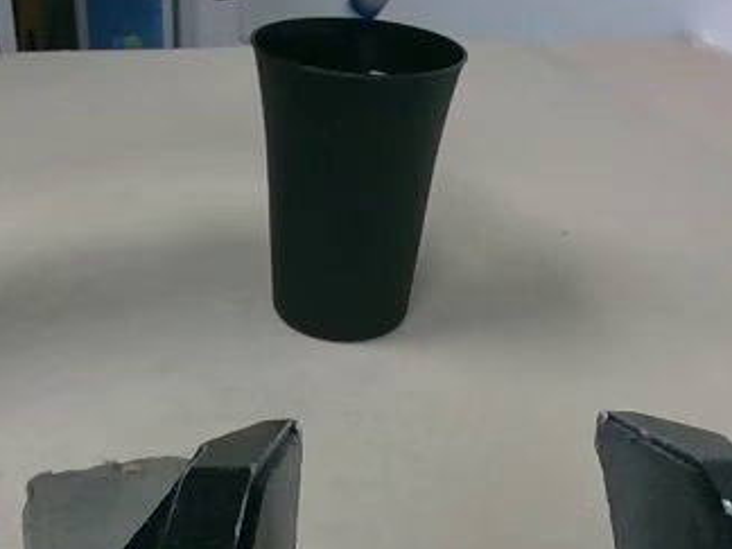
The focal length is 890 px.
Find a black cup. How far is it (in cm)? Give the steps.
Location: (371, 161)
Edges: (360, 21), (360, 340)
Size in the image = 340 - 21 = 319 px
True size ≈ 12.3 cm
Distance = focal length × true size / size in the image = 890 × 12.3 / 319 = 34.3 cm
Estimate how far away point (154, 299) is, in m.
0.364
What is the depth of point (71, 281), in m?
0.369
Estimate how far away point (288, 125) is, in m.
0.311
